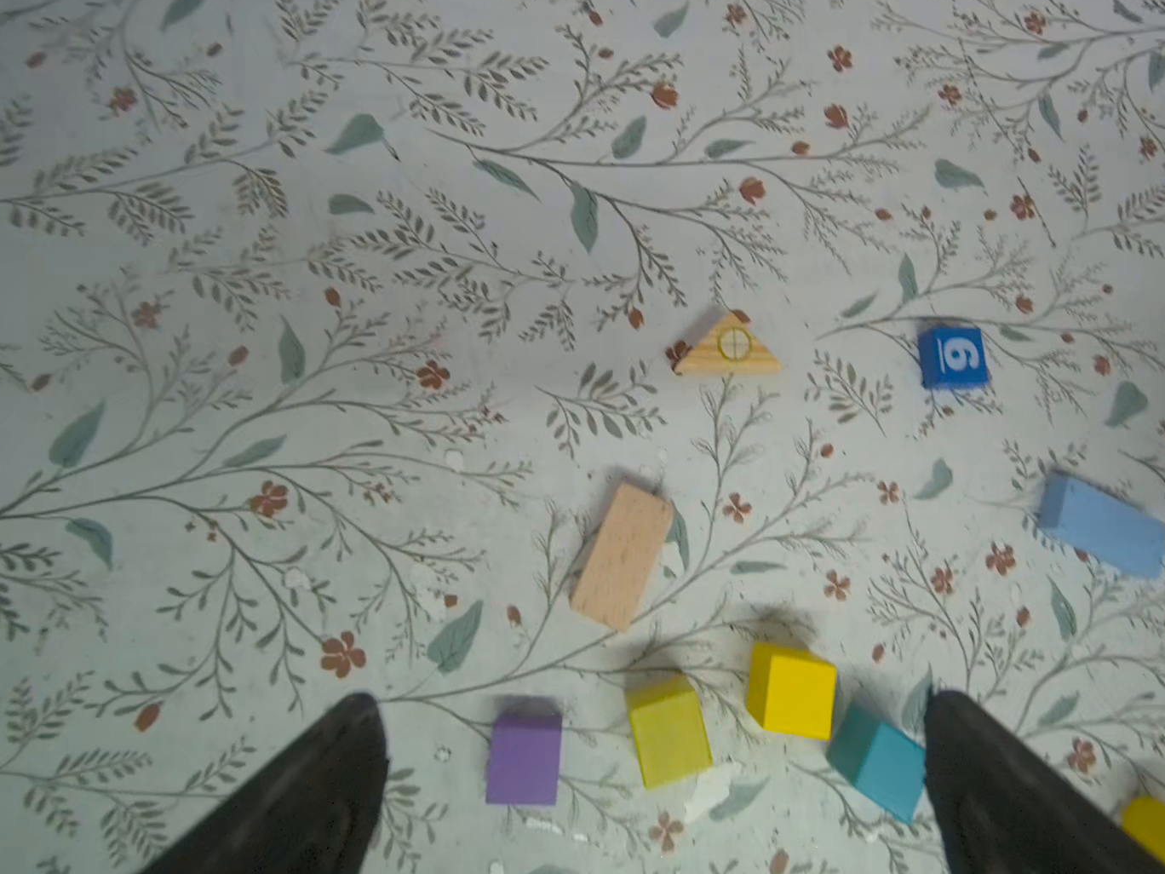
> A person stands across from the camera looking straight at it. To that person, is the purple cube at (524, 763) on the right or left side of the triangle at (728, 352)?
right
> Suppose something hits the purple cube at (524, 763) on the side opposite the light blue block at (1086, 519). Does the purple cube at (524, 763) move left or right in the image?
right
> Scanning the photo bottom row first and moving up, which gets encountered later, the teal cube at (875, 756) or the light blue block at (1086, 519)?
the light blue block
> If the light blue block at (1086, 519) drifted to the right in the image and the teal cube at (875, 756) didn't move, would the two get closer horizontally?
no
